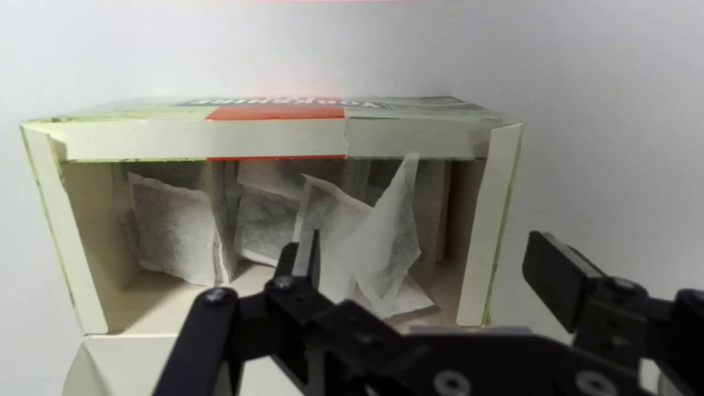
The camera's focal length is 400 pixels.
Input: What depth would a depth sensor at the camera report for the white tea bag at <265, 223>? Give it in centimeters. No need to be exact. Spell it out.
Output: Twenty-eight centimetres
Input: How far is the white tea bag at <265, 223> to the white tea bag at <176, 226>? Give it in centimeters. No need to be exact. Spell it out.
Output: Six centimetres
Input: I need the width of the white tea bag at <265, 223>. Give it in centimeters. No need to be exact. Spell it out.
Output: Four centimetres
